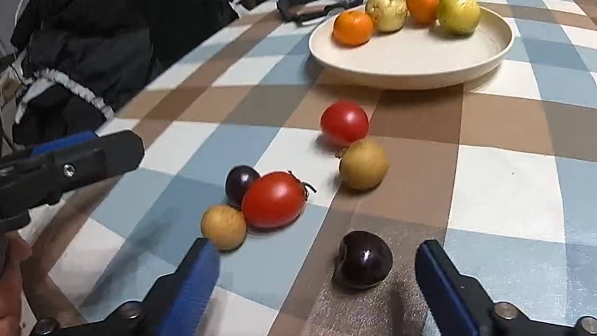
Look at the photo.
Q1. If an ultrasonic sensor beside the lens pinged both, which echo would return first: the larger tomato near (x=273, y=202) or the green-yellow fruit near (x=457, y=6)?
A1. the larger tomato

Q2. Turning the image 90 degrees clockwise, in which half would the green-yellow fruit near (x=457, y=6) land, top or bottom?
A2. bottom

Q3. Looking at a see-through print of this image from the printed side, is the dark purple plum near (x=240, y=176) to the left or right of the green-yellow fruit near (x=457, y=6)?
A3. left

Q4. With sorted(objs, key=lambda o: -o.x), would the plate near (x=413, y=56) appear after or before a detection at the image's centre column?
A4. before

